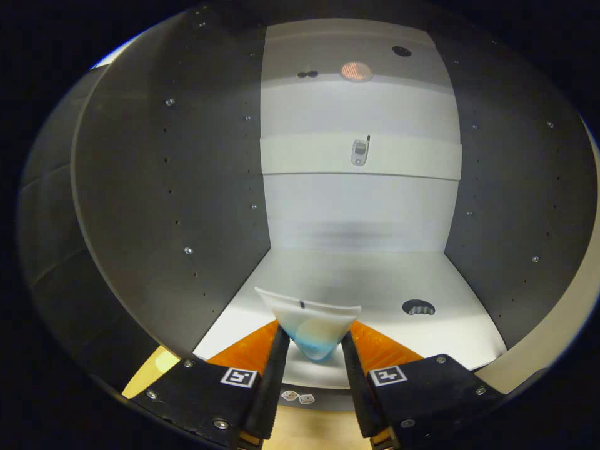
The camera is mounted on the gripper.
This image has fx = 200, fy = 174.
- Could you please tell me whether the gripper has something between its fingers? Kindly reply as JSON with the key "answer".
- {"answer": "yes"}
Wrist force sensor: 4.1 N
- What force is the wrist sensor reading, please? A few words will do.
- It reads 4.1 N.
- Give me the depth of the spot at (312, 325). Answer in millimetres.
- Around 103 millimeters
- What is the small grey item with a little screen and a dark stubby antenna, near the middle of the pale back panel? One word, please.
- Phone
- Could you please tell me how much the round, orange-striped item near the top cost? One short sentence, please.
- I'm sorry, but the photo can't tell me its price.
